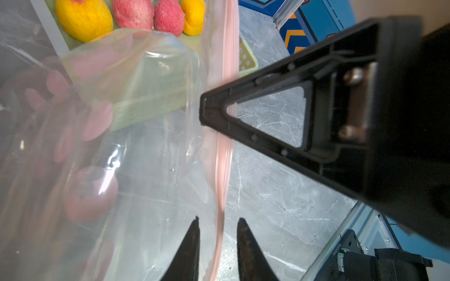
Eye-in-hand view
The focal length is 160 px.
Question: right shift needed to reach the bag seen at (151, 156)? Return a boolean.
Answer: false

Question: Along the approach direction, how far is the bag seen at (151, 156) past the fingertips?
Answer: 5.7in

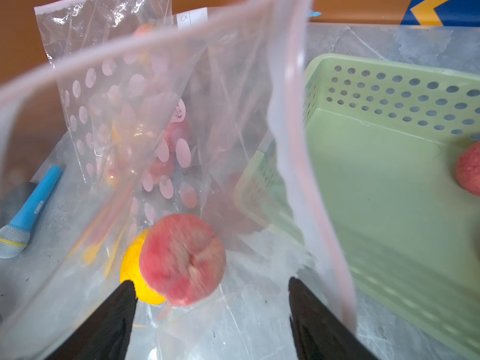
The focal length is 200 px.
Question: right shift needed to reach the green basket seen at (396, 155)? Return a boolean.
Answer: true

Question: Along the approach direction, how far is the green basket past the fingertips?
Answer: 6.8in

